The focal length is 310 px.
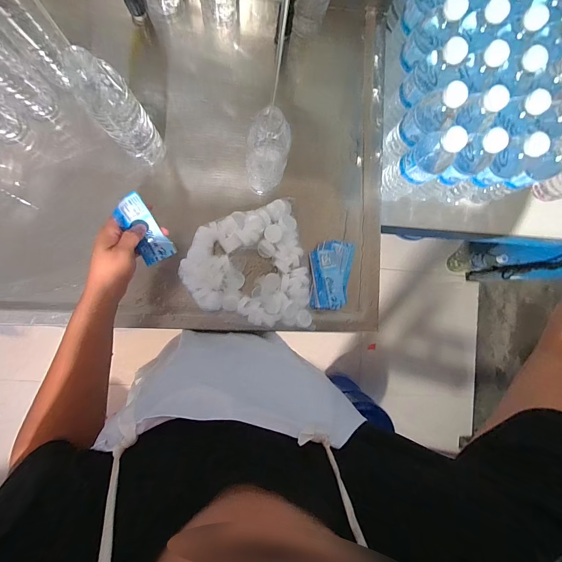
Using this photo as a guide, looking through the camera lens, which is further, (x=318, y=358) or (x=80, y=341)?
(x=318, y=358)

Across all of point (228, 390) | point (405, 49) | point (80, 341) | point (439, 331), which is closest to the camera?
point (228, 390)

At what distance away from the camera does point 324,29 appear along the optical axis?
563 millimetres

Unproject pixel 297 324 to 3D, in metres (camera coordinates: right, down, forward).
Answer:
(0.028, 0.075, 0.524)

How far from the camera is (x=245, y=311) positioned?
0.509 meters

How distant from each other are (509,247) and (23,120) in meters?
1.476

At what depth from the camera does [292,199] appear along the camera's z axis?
54.9 centimetres

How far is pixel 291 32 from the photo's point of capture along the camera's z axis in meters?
0.551

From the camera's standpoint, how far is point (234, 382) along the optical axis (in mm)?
309

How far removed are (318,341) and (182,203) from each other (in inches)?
40.59

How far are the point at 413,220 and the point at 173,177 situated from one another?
1.559ft

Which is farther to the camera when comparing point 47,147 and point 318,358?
point 318,358

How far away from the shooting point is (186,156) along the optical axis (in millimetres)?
540

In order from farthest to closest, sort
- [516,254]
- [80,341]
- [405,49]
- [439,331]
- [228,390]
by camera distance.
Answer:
[439,331], [516,254], [405,49], [80,341], [228,390]

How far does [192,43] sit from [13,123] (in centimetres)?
33.9

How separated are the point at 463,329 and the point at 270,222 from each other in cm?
138.6

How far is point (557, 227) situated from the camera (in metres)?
0.715

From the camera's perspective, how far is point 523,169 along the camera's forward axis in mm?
482

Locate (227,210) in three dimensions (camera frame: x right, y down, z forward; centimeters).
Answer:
(-9.8, -12.9, 55.8)

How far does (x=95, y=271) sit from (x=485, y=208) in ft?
2.326

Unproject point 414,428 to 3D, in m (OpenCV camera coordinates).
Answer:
(0.633, 0.697, 1.449)

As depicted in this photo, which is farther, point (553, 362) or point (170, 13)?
point (170, 13)

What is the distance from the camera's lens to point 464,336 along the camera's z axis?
1494 millimetres
